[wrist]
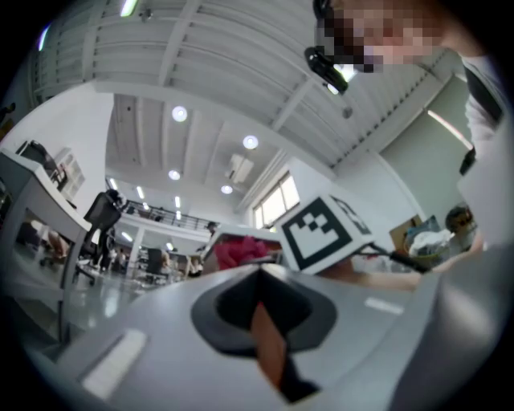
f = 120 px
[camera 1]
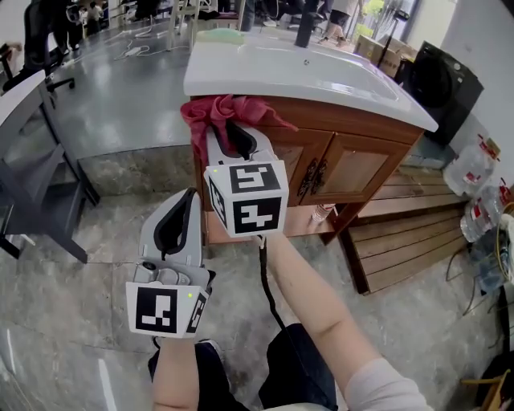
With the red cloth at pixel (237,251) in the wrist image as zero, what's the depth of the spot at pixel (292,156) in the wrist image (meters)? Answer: Depth difference is 4.14 meters.
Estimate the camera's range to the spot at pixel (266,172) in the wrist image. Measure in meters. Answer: Depth: 5.13 meters.
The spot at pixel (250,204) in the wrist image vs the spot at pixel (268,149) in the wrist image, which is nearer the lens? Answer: The spot at pixel (268,149) in the wrist image is closer.
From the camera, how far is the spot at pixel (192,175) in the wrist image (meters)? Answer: Looks like 6.17 meters.
